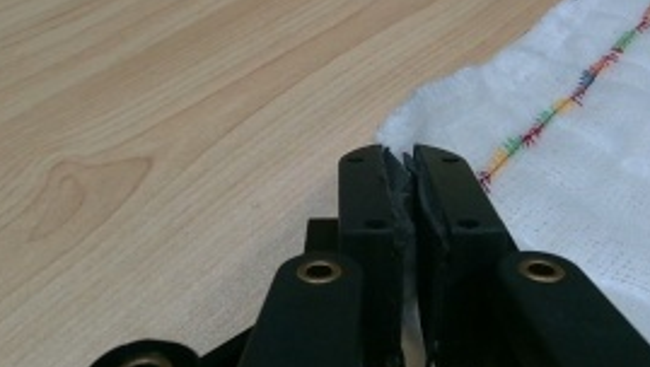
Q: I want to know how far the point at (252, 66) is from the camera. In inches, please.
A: Roughly 7.0 inches from the viewpoint.
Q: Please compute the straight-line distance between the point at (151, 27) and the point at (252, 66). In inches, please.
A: I get 1.6 inches.
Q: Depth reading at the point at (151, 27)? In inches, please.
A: That's 7.4 inches.
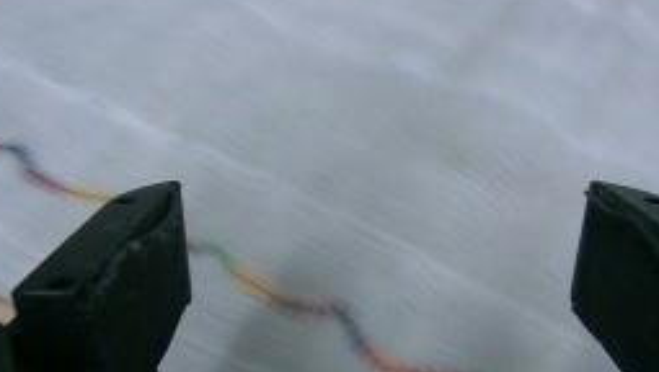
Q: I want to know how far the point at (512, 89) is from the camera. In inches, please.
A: Roughly 6.0 inches from the viewpoint.
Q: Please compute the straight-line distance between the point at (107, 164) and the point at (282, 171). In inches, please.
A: I get 1.7 inches.
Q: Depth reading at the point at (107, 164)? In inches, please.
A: That's 5.6 inches.
